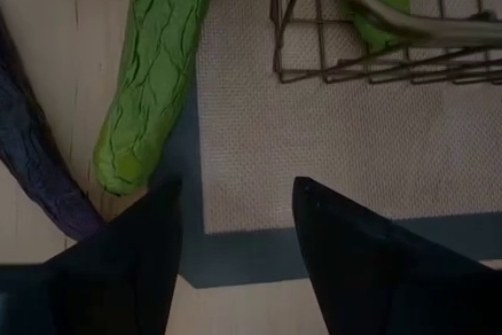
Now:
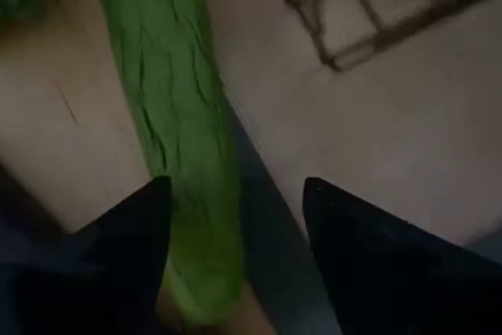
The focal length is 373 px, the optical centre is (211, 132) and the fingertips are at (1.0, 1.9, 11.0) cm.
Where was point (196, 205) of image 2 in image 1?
[142, 113]
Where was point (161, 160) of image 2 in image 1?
[133, 72]
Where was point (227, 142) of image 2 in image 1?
[183, 85]
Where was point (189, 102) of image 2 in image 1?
[171, 44]
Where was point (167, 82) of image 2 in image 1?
[163, 25]
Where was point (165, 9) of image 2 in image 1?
out of view
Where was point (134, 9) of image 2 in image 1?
out of view
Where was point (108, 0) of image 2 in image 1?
out of view
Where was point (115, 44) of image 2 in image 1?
out of view
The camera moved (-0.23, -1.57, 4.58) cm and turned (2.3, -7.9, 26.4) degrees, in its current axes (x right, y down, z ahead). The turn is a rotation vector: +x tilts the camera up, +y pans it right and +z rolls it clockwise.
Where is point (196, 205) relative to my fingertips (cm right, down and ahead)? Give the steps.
In image 1: (142, 113)
Lens distortion: small
Corrected for the turn = (142, 113) rotated by (-2.3, 7.9, -26.4) degrees = (195, 148)
Parallax in y = 148 - 205 = -57 px
Pixels from centre = 148 - 132 = 16 px
Depth = (focal length * move down - pixels from centre * move ahead) / parallax = (373 * (-1.57) - 16 * 4.58) / (-57) = (-585.61 - 73.28) / (-57) = -658.89 / (-57) = 11.6 cm
Right of the camera = (x - centre x) * depth / focal length = (196 - 211) * 11.6 / 373 = -0.5 cm
Down from the camera = (y - centre y) * depth / focal length = (205 - 132) * 11.6 / 373 = 2.3 cm
Offset = (right, down, depth) - fingertips = (-0.5, 2.3, 11.6) - (1.0, 1.9, 11.0) = (-1.5, 0.4, 0.6) cm
If I closed now, would that point be between the fingertips? yes
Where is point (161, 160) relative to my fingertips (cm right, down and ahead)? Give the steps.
In image 1: (133, 72)
Lens distortion: small
Corrected for the turn = (133, 72) rotated by (-2.3, 7.9, -26.4) degrees = (169, 116)
Parallax in y = 116 - 160 = -44 px
Pixels from centre = 116 - 132 = -16 px
Depth = (focal length * move down - pixels from centre * move ahead) / parallax = (373 * (-1.57) - (-16) * 4.58) / (-44) = (-585.61 - (-73.28)) / (-44) = -512.33 / (-44) = 11.6 cm
Right of the camera = (x - centre x) * depth / focal length = (161 - 211) * 11.6 / 373 = -1.6 cm
Down from the camera = (y - centre y) * depth / focal length = (160 - 132) * 11.6 / 373 = 0.9 cm
Offset = (right, down, depth) - fingertips = (-1.6, 0.9, 11.6) - (1.0, 1.9, 11.0) = (-2.6, -1.0, 0.6) cm
If I closed now, would that point be between the fingertips? maybe
